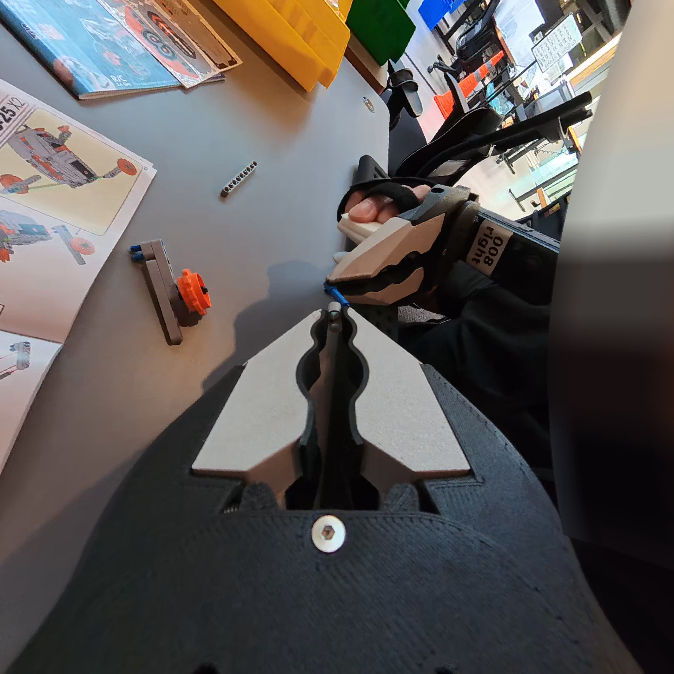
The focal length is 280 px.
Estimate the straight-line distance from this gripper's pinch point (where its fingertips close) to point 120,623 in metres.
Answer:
0.129

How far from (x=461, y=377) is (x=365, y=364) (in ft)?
0.956

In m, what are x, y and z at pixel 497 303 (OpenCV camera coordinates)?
(0.211, -0.044, 0.371)

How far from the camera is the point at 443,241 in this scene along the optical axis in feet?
0.708

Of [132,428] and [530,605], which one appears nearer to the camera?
[530,605]

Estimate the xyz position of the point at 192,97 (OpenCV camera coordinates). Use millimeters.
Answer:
(-162, -268, 316)

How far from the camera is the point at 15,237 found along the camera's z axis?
0.605 feet

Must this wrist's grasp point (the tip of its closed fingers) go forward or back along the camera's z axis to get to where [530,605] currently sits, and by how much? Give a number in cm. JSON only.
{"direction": "back", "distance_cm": 11.1}

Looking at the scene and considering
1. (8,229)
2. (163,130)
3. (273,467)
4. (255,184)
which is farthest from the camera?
(255,184)

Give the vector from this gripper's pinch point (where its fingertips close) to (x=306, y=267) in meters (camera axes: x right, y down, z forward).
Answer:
(-0.038, -0.072, 0.200)

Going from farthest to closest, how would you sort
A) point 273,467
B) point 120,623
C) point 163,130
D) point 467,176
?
1. point 467,176
2. point 163,130
3. point 273,467
4. point 120,623

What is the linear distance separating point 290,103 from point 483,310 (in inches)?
16.45

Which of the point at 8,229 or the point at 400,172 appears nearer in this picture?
the point at 8,229

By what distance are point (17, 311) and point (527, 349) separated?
43.6cm

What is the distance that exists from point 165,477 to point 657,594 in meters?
0.324

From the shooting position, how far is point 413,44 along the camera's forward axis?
361.7 cm

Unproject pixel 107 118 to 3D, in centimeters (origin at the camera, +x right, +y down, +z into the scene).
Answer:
(-20.4, -19.4, 25.2)

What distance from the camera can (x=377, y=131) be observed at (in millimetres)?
588

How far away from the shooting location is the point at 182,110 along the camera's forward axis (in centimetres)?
30.3

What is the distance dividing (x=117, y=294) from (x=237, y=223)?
0.141 m

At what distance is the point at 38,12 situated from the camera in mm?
235

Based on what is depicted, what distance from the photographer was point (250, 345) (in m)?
0.275

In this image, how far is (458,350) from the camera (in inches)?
14.32

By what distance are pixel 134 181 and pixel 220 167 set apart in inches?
3.74

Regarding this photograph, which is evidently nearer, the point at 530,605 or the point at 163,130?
the point at 530,605

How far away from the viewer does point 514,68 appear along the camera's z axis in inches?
122.85

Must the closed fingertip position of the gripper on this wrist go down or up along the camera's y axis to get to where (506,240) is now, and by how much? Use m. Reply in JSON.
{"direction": "up", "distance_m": 0.061}
